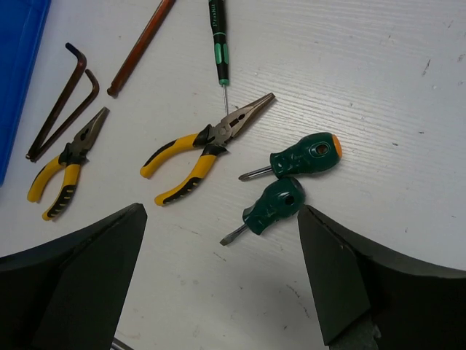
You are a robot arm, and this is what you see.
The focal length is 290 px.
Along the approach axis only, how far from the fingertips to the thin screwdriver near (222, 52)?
201 mm
